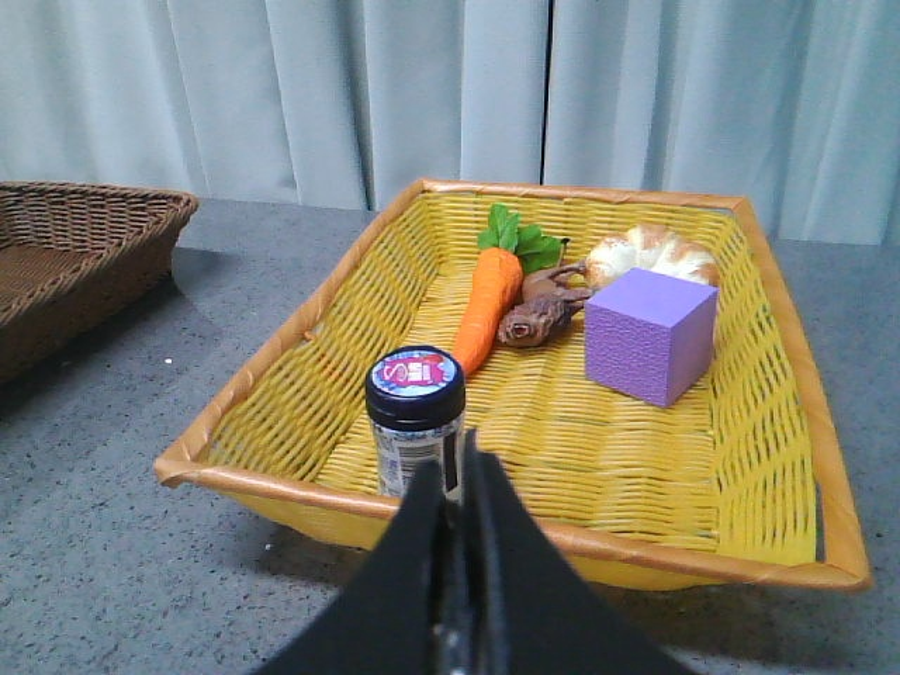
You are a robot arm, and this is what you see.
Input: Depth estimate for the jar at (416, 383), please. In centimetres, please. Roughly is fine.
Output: Roughly 32 cm from the viewpoint.
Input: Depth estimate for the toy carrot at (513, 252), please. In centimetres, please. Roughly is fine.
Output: Roughly 56 cm from the viewpoint.
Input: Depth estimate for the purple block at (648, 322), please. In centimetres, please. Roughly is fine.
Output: Roughly 41 cm from the viewpoint.
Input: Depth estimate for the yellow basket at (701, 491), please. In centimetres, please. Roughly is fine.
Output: Roughly 37 cm from the viewpoint.
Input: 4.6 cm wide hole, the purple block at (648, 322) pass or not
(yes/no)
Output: no
